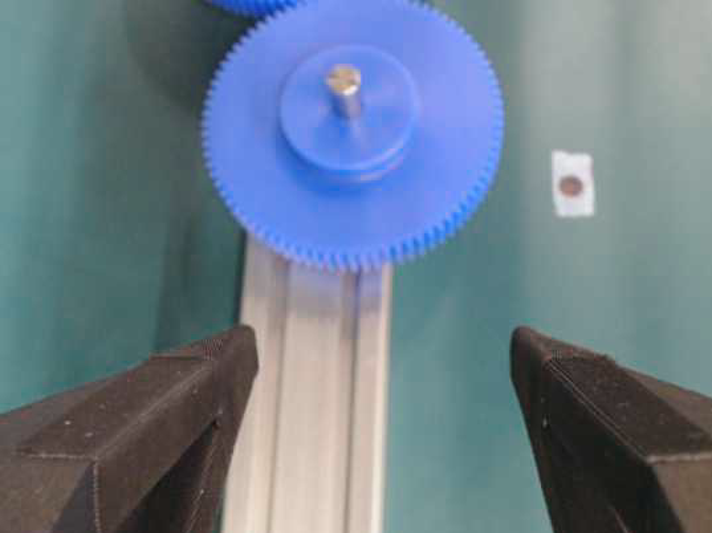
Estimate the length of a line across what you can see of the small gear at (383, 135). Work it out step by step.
Physical size: about 12.1 cm
Opposite edges: (203, 135), (501, 135)
Size in pixels = 501 - 203 = 298 px
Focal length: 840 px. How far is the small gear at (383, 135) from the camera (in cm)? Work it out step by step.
Distance = focal length * physical size / size in pixels = 840 * 12.1 / 298 = 34.1 cm
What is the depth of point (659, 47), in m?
0.408
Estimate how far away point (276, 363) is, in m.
0.352
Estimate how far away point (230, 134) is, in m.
0.341
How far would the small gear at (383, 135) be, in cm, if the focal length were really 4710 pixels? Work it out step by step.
Distance = focal length * physical size / size in pixels = 4710 * 12.1 / 298 = 191.2 cm
